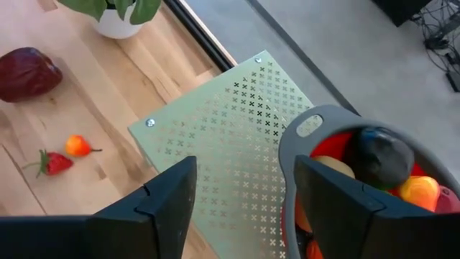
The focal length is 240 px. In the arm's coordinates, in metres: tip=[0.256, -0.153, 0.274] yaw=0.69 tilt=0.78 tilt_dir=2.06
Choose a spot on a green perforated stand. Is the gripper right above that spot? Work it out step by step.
Green perforated stand: at (230, 144)
Going straight down, the gripper lands at: (209, 201)
Offset right in the picture ≈ 0.021 m
Offset up in the picture ≈ 0.065 m
Picture right, in the arm's axes = (cos(yaw), sin(yaw)) = (cos(0.69), sin(0.69)) = (0.771, 0.637)
Picture up, in the arm's axes = (-sin(yaw), cos(yaw)) = (-0.637, 0.771)
Move = offset right × picture right + offset up × picture up = 0.021 × (0.771, 0.637) + 0.065 × (-0.637, 0.771) = (-0.025, 0.063) m
New position = tip + move = (0.256, -0.153) + (-0.025, 0.063) = (0.231, -0.090) m
Length of the move = √((-0.025)² + 0.063²) = 0.068 m
Lined up (within 0.02 m)? 0.068 ≥ 0.02, so no
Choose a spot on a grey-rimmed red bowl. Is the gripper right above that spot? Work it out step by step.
Grey-rimmed red bowl: at (316, 122)
Going straight down, the gripper lands at: (209, 201)
Offset right in the picture ≈ 0.088 m
Offset up in the picture ≈ 0.066 m
Picture right, in the arm's axes = (cos(yaw), sin(yaw)) = (cos(0.69), sin(0.69)) = (0.771, 0.637)
Picture up, in the arm's axes = (-sin(yaw), cos(yaw)) = (-0.637, 0.771)
Move = offset right × picture right + offset up × picture up = 0.088 × (0.771, 0.637) + 0.066 × (-0.637, 0.771) = (0.026, 0.107) m
New position = tip + move = (0.256, -0.153) + (0.026, 0.107) = (0.282, -0.046) m
Length of the move = √(0.026² + 0.107²) = 0.110 m
Lined up (within 0.02 m)? 0.110 ≥ 0.02, so no
